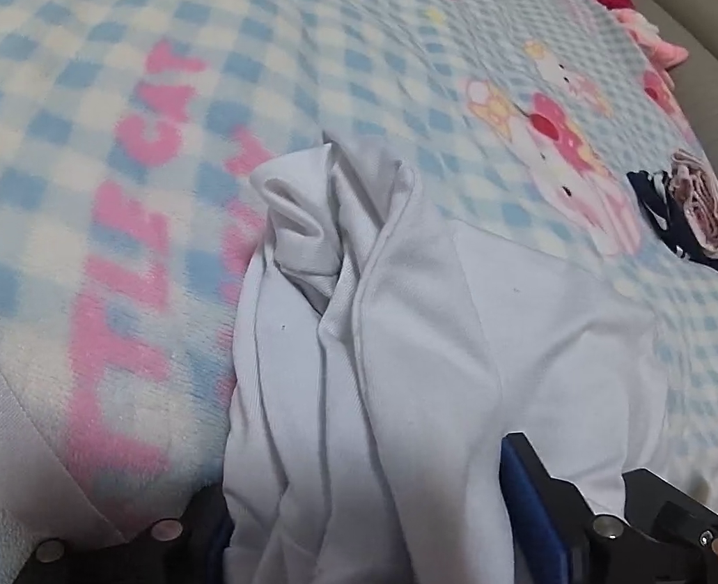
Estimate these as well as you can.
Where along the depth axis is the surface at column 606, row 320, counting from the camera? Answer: around 129 millimeters
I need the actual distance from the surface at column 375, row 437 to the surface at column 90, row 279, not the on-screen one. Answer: around 70 millimeters
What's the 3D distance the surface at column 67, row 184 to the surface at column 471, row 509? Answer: around 121 millimeters
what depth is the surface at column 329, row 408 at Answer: around 87 millimeters
